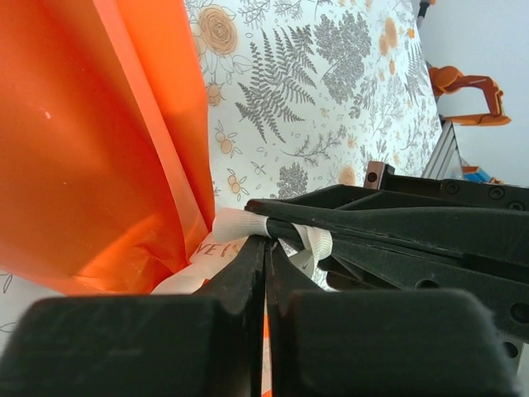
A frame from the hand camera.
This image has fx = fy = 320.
Query: The bright orange paper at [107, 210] on the left side of the tool? Return a boolean.
Result: true
Query: What is the projected distance from the fingertips to the bright orange paper along the approach direction? No need to be exact.
Result: Estimated 12 mm.
